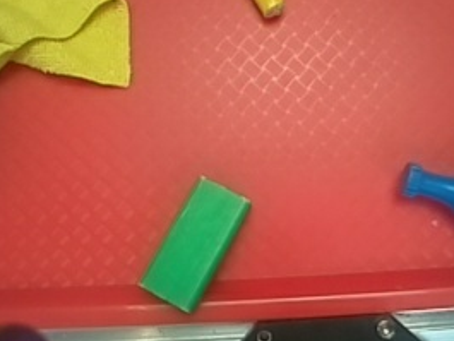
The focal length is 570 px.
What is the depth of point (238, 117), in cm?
30.5
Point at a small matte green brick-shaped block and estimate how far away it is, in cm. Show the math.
Position in the image: (194, 242)
Edges: (165, 300), (227, 187)
Size in pixels = √((227 - 165)² + (300 - 187)²) = 129 px
True size ≈ 6.1 cm
Depth = focal length × true size / size in pixels = 570 × 6.1 / 129 = 27.0 cm
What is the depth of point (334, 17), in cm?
31.0
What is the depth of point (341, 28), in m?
0.31
